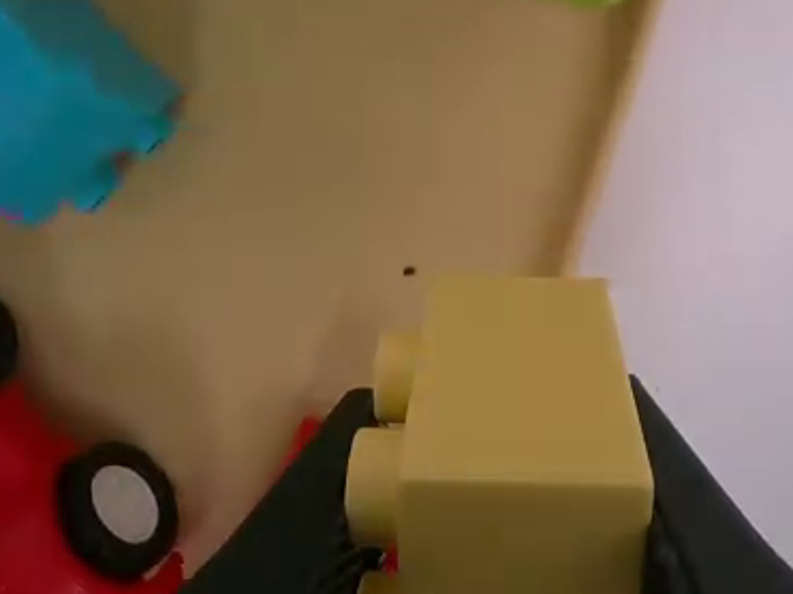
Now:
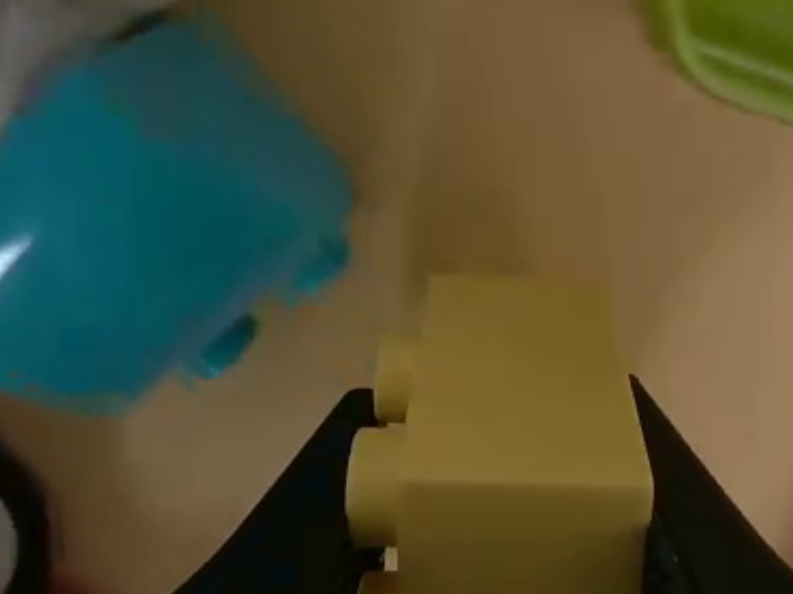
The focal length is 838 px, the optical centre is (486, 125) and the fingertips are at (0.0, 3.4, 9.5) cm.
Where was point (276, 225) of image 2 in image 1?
[112, 108]
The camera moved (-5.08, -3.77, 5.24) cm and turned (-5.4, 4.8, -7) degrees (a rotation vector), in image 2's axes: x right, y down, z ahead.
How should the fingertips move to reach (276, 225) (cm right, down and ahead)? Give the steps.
Match in image 1: (112, 108)
Lens distortion: small
Without the rotation = (112, 108) rotated by (5.4, -4.8, 7) degrees = (31, -26)
Disparity in y = -26 − 225 = -251 px
Pixels from centre = -26 − 125 = -151 px
Depth = (focal length × move down − pixels from centre × move ahead) / disparity = (838 × (-3.77) − (-151) × 5.24) / (-251) = (-3159.26 − (-791.24)) / (-251) = -2368.02 / (-251) = 9.4 cm
Right of the camera = (x − centre x) × depth / focal length = (276 − 486) × 9.4 / 838 = -2.4 cm
Down from the camera = (y − centre y) × depth / focal length = (225 − 125) × 9.4 / 838 = 1.1 cm
Offset = (right, down, depth) − fingertips = (-2.4, 1.1, 9.4) − (0.0, 3.4, 9.5) = (-2.4, -2.3, -0.1) cm
Between the fingers? no
